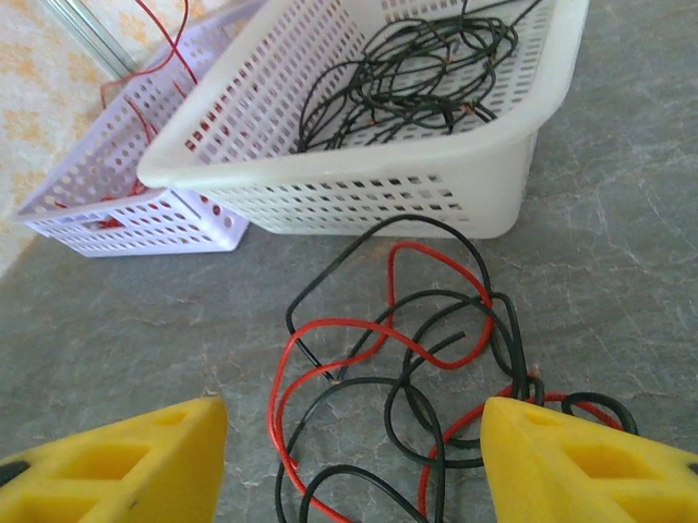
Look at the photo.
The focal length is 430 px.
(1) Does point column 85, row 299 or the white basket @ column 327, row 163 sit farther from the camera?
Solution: point column 85, row 299
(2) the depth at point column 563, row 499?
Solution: about 6.0 cm
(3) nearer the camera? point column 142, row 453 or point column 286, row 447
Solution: point column 142, row 453
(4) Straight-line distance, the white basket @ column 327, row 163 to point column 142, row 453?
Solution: about 13.9 cm
